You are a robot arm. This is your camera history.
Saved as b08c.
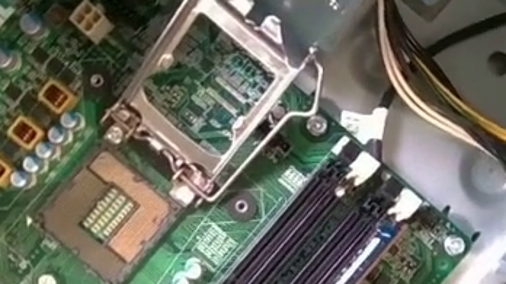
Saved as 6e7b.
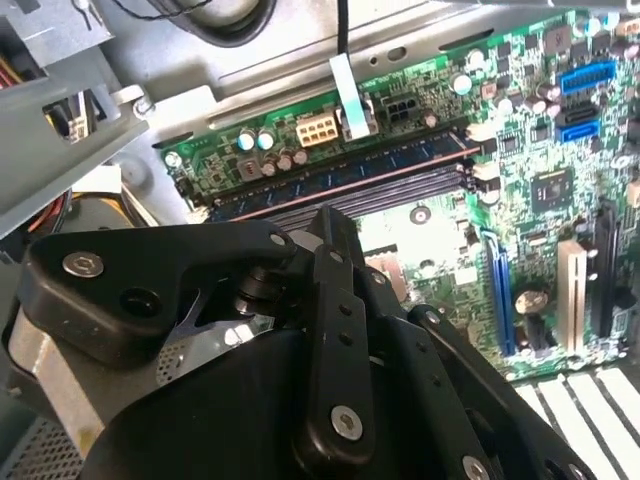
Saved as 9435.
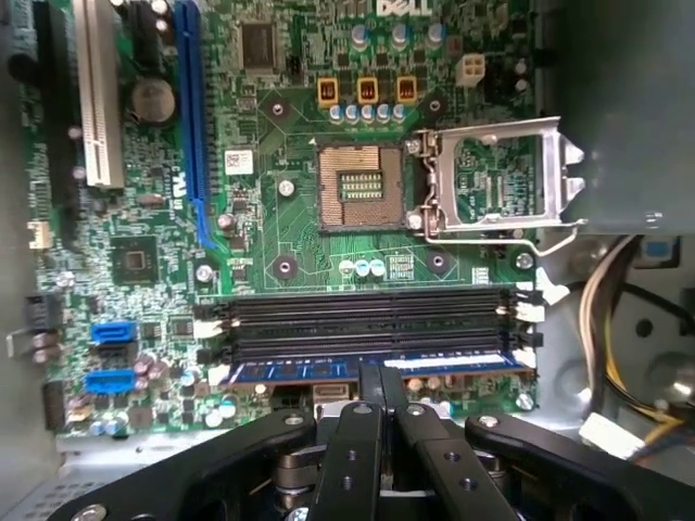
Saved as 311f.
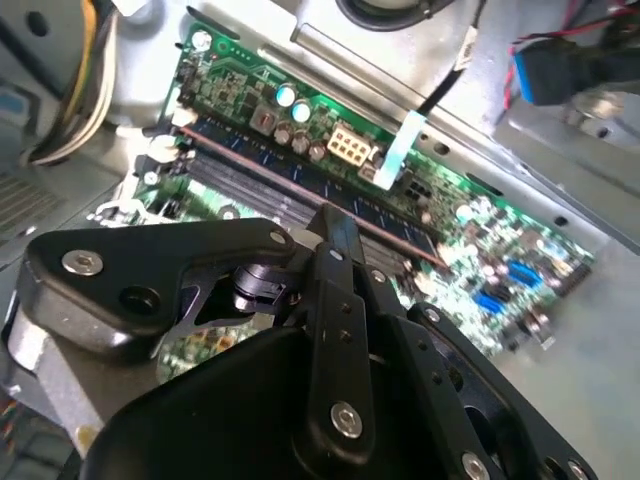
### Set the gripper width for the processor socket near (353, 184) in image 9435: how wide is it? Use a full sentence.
In reality, the processor socket near (353, 184) in image 9435 is 40 millimeters wide.

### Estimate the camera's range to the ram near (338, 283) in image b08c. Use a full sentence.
Seen from the camera, the ram near (338, 283) in image b08c lies at a depth of 216 millimeters.

